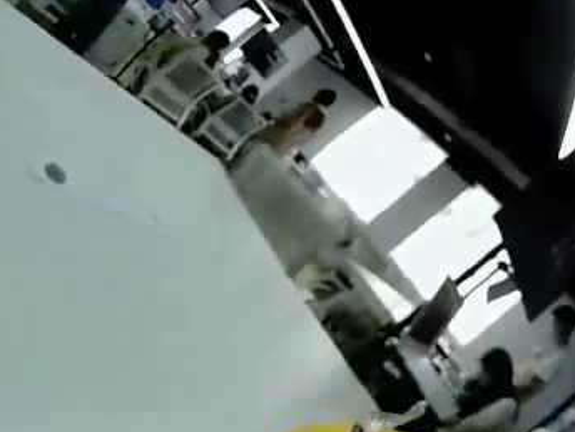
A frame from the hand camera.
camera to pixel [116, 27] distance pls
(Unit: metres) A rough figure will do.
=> 2.29 m
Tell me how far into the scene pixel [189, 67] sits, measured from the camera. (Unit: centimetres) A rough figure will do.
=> 236 cm
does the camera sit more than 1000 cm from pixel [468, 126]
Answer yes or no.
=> No
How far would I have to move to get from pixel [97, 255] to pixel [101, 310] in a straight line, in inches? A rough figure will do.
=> 3 in
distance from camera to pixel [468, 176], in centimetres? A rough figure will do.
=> 460 cm
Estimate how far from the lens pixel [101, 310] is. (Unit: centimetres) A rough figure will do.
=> 34 cm
